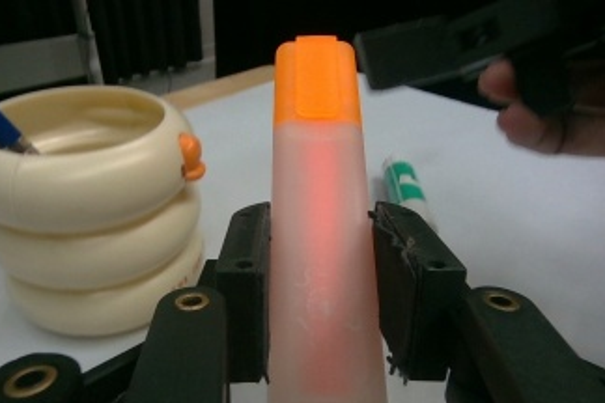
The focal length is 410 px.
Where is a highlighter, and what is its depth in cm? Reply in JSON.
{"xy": [325, 390], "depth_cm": 7.9}
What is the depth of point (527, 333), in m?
0.06
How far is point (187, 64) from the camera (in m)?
2.52
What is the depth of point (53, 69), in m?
1.54
